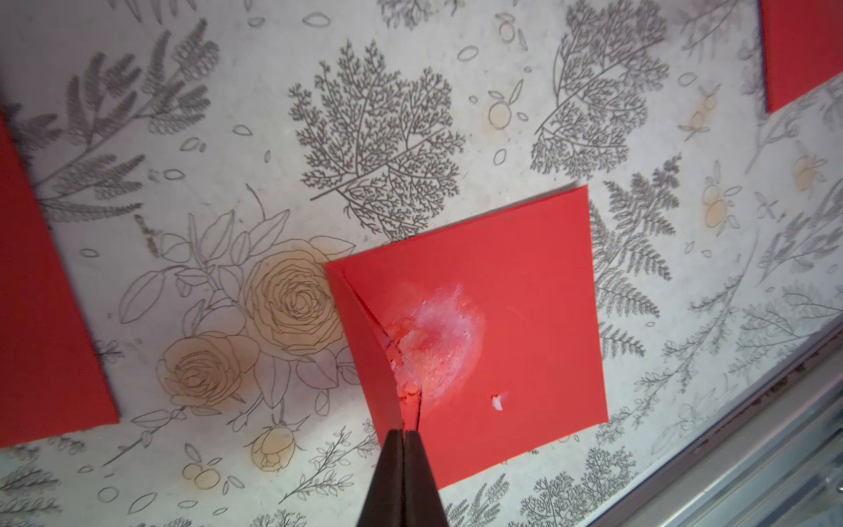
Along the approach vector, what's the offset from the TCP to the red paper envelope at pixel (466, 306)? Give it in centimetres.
4.0 centimetres
